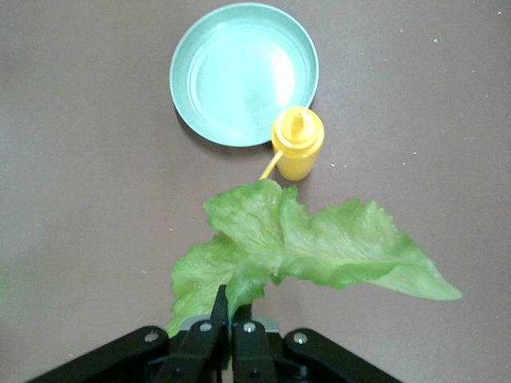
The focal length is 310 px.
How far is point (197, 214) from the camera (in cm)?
41.9
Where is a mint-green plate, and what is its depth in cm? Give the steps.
Position in the image: (243, 65)
Endpoints: (185, 121), (298, 24)
Size in the image = √((298 − 185)² + (121 − 24)²) = 149 px
True size ≈ 19.7 cm
Depth = focal length × true size / size in the image = 310 × 19.7 / 149 = 41.0 cm
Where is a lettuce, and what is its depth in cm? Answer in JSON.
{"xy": [350, 243], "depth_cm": 16.2}
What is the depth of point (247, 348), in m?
0.103
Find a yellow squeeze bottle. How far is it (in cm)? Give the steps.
Position in the image: (297, 129)
Endpoints: (272, 143), (322, 143)
Size in the image = 322 − 272 = 50 px
True size ≈ 4.3 cm
Depth = focal length × true size / size in the image = 310 × 4.3 / 50 = 26.7 cm
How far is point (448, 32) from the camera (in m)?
0.407
